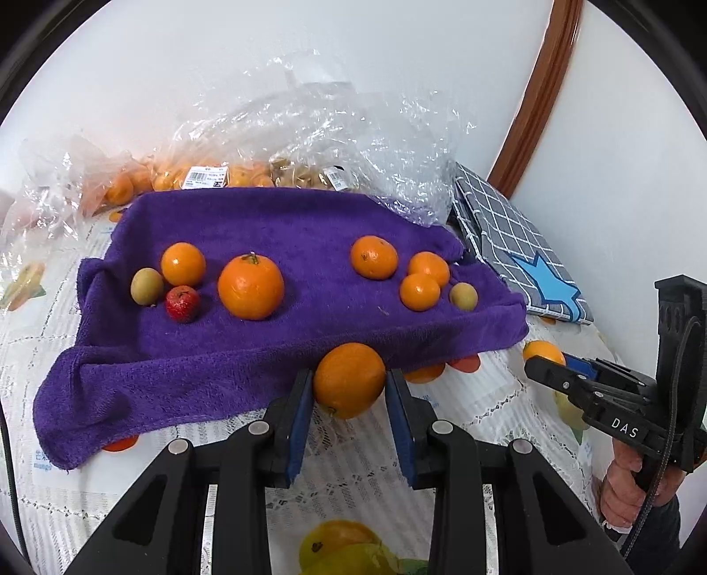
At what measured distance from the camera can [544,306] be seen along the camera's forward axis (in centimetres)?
27.4

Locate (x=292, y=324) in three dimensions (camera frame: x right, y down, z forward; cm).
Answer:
(-3.8, 1.2, 17.8)

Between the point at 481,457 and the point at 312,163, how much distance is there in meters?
0.358

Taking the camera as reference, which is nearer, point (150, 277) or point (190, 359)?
point (190, 359)

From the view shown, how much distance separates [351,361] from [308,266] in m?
0.134

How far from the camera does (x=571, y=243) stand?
44.7cm

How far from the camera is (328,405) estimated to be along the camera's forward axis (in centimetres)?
10.9

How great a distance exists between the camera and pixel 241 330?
16.2cm

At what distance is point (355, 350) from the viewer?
0.387 feet

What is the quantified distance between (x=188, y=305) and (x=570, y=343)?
0.407m

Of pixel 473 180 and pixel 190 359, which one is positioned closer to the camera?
pixel 190 359

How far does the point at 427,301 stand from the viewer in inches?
8.30

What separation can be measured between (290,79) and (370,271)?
33.9 cm

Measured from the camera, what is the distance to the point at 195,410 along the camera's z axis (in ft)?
0.363

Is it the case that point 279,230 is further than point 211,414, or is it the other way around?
point 279,230

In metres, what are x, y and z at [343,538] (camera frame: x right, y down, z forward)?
(-0.003, 0.107, 0.091)

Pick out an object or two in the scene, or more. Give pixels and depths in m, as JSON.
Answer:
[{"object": "purple towel", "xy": [283, 230], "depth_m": 0.263}, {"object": "orange", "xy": [348, 379], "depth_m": 0.108}]

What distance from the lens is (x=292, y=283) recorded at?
0.207 m
